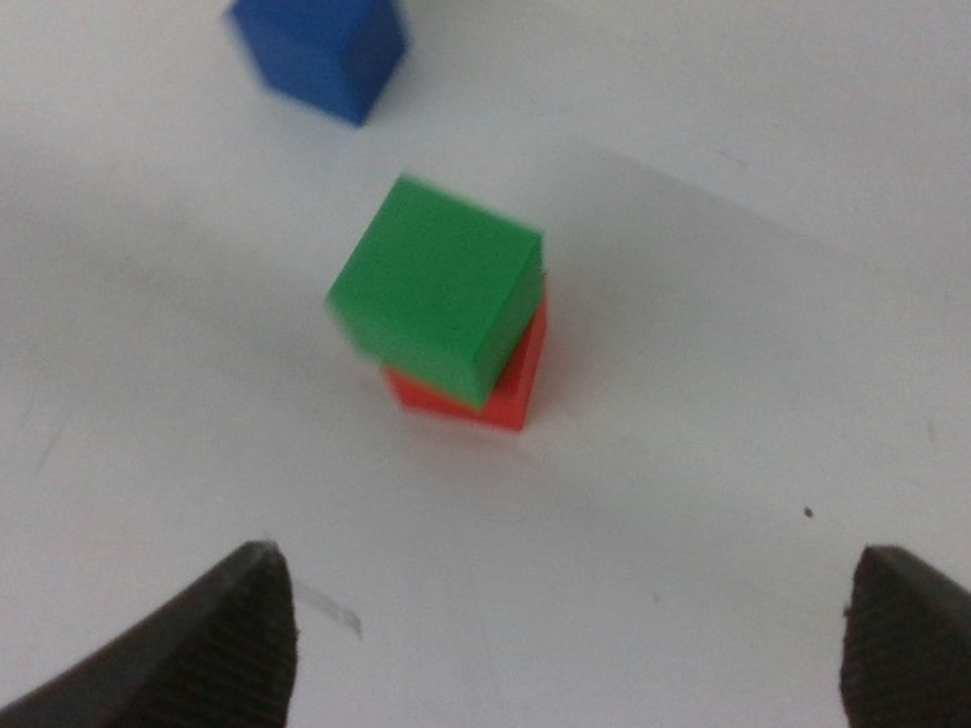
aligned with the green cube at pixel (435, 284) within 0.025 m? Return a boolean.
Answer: false
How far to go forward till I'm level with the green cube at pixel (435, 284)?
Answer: approximately 0.181 m
